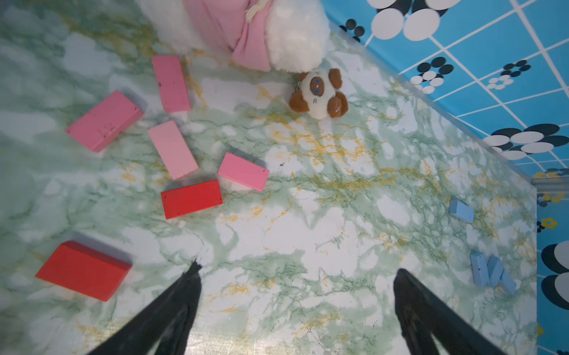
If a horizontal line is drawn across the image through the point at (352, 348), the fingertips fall above it.
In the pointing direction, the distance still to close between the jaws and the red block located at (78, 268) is 65 millimeters.
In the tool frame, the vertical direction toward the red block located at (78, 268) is down.
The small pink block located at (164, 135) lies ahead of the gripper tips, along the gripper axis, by 158 millimeters.
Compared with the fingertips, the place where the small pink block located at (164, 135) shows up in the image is higher.
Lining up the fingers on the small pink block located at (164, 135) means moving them 149 millimeters to the left and 16 millimeters up.
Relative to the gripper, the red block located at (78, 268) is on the left.
